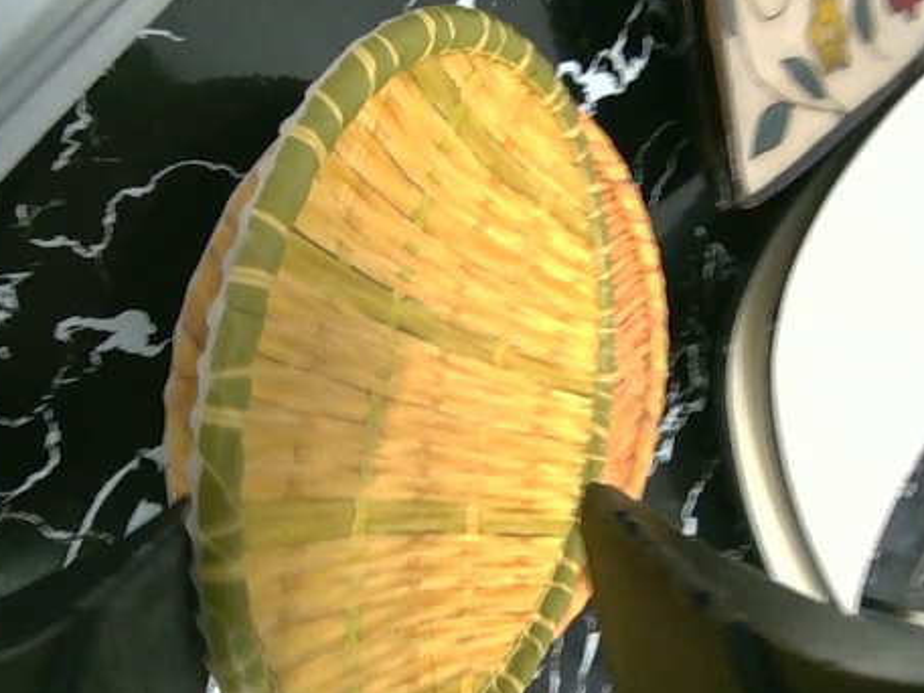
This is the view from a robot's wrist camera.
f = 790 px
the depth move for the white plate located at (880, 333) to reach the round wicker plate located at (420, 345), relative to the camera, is closer
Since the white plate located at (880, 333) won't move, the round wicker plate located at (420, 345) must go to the right in the image to meet it.
